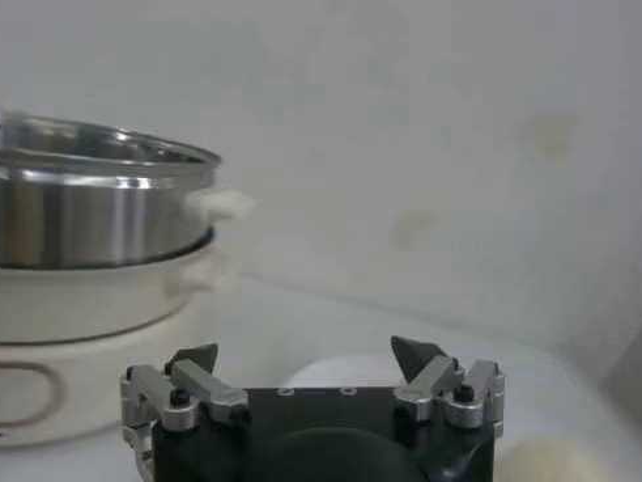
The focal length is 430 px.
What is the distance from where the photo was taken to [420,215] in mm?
662

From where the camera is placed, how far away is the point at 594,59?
0.604 metres

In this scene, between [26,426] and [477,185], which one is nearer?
[26,426]

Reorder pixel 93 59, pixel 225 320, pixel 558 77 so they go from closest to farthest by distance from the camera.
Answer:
1. pixel 225 320
2. pixel 558 77
3. pixel 93 59

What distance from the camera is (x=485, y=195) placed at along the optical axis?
2.125ft

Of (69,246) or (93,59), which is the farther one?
(93,59)

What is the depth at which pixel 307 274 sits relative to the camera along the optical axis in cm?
69.4

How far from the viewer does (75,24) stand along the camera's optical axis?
67.9 cm

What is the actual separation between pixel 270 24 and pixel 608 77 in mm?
479

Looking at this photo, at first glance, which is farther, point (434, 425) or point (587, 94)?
point (587, 94)

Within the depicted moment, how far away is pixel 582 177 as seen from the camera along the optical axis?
2.070 feet

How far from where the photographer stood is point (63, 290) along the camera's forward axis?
0.248 metres

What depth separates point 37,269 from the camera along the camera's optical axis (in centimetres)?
23.7

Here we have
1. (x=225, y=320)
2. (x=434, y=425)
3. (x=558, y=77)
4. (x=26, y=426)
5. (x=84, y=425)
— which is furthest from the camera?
(x=558, y=77)

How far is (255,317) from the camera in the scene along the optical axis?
61.0 cm

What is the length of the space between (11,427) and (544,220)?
66.6cm

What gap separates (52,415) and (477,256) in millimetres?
578

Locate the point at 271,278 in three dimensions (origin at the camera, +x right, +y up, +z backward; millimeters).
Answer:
(-82, -61, -701)

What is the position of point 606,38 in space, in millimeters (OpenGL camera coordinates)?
(373, 265, -598)

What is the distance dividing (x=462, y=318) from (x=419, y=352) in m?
0.520

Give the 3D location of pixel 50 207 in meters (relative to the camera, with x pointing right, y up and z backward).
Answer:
(-0.154, 0.019, -0.233)

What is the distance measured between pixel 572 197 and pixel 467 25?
0.281 metres

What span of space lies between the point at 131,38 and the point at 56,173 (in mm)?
553
